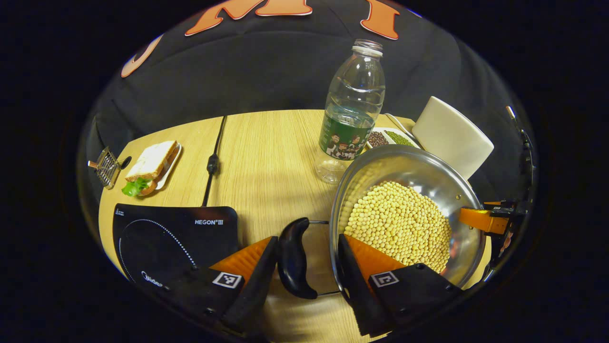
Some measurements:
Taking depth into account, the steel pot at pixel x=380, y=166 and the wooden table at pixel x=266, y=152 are 18 cm apart.
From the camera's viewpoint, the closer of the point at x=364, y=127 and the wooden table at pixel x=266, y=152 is the point at x=364, y=127.
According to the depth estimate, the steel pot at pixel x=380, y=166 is 17 cm from the camera.
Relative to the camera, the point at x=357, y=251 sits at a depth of 10 cm.
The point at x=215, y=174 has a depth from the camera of 22 cm.
